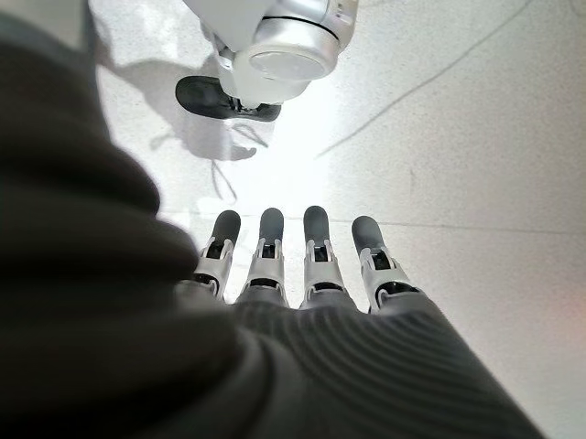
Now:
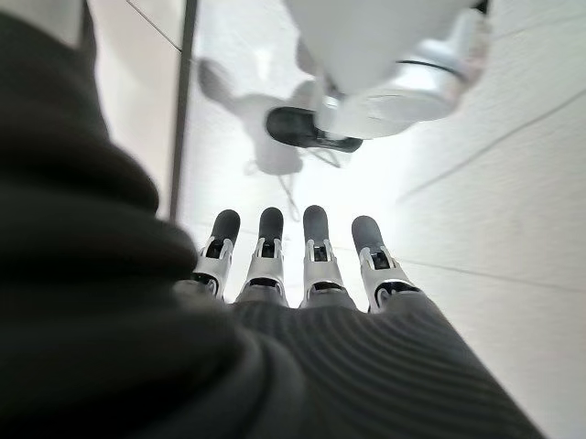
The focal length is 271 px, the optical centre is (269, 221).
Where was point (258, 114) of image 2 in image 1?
[164, 84]
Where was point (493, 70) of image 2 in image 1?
[387, 36]
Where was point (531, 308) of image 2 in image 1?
[429, 246]
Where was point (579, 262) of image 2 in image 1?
[463, 203]
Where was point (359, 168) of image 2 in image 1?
[277, 136]
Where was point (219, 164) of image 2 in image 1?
[131, 140]
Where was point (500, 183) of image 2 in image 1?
[398, 141]
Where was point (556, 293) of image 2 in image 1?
[447, 231]
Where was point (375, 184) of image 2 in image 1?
[294, 150]
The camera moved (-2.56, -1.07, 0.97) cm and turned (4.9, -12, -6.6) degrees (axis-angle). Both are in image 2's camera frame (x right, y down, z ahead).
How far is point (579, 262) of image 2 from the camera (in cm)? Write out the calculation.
Same point in image 1: (463, 203)
Lens distortion: too large to triangulate
Estimated depth: about 43.1 cm
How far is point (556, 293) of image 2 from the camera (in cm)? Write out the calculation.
Same point in image 1: (447, 231)
Lens distortion: too large to triangulate
Estimated depth: about 44.3 cm
